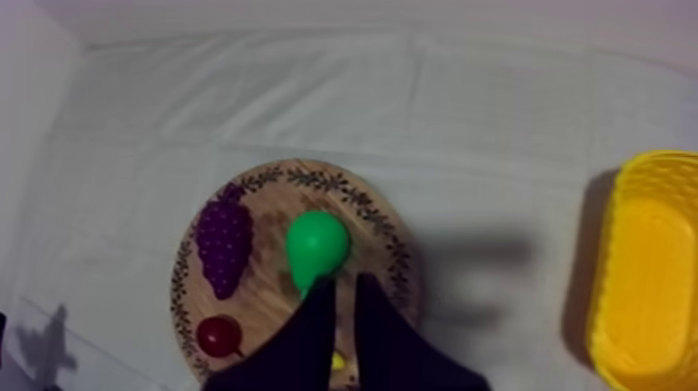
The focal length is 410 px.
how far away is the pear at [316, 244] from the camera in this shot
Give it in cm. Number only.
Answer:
39
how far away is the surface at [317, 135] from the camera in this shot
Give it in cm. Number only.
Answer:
49
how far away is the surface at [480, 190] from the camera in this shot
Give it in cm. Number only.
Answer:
42
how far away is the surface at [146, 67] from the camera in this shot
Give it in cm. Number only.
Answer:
63
